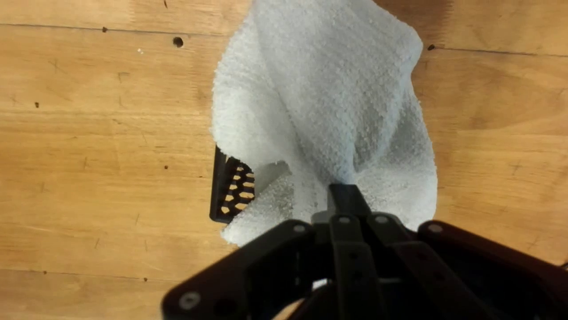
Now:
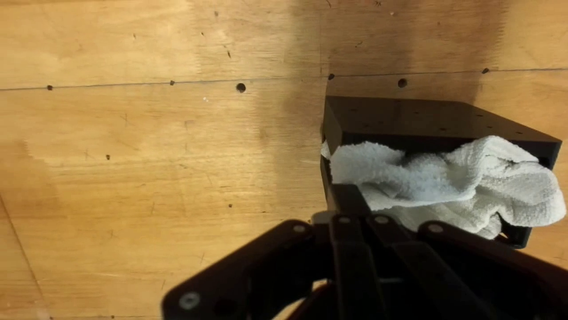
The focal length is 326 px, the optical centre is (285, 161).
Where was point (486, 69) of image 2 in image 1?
[432, 46]
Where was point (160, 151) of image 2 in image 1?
[93, 103]
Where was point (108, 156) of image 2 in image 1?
[37, 104]
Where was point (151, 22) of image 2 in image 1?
out of view
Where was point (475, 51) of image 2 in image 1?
[422, 26]
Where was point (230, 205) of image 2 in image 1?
[165, 167]
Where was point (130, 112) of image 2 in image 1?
[60, 57]
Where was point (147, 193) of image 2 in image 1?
[79, 146]
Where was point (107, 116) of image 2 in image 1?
[35, 60]
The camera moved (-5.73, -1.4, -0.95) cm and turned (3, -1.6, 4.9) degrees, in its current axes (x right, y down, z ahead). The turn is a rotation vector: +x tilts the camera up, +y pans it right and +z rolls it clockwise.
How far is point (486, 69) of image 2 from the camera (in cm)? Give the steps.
Match in image 1: (432, 46)
Lens distortion: small
Corrected for the turn = (432, 46) rotated by (-3, 1.6, -4.9) degrees = (431, 51)
Disparity in x = 431 - 486 = -55 px
Pixels from centre = 431 - 285 = 146 px
Depth = (focal length * move right - pixels from centre * move ahead) / disparity = (326 * (-5.73) - 146 * (-0.95)) / (-55) = (-1867.98 - (-138.7)) / (-55) = -1729.28 / (-55) = 31.4 cm
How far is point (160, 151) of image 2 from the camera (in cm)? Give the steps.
Match in image 1: (93, 103)
Lens distortion: small
Corrected for the turn = (93, 103) rotated by (-3, 1.6, -4.9) degrees = (103, 137)
Disparity in x = 103 - 160 = -57 px
Pixels from centre = 103 - 285 = -182 px
Depth = (focal length * move right - pixels from centre * move ahead) / disparity = (326 * (-5.73) - (-182) * (-0.95)) / (-57) = (-1867.98 - 172.9) / (-57) = -2040.88 / (-57) = 35.8 cm
